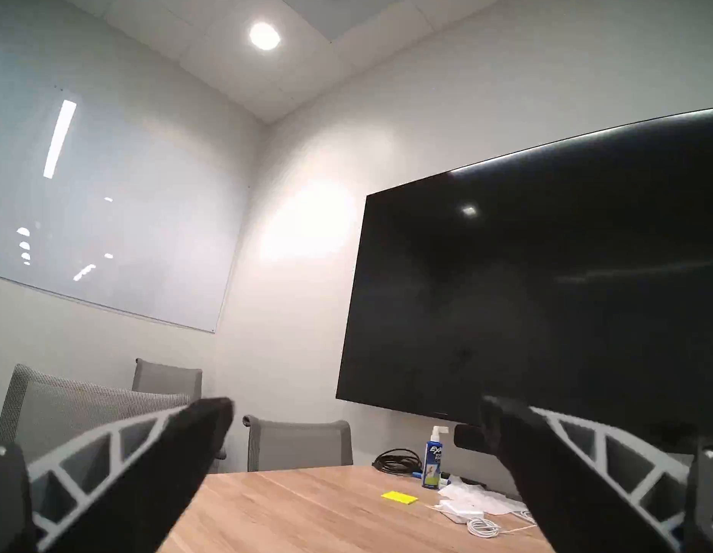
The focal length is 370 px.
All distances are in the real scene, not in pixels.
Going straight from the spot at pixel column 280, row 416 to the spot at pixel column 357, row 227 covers 3.5 ft.
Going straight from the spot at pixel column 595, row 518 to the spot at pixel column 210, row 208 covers 9.5 ft.
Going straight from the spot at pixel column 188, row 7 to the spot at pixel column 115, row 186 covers 3.9 ft.
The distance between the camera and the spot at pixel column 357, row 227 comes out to 6.4 ft.
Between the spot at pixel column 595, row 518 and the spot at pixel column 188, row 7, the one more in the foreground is the spot at pixel column 595, row 518.
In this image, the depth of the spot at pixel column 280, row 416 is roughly 6.3 ft.
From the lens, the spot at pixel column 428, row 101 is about 6.2 ft away.
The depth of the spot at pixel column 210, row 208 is 8.8 ft.
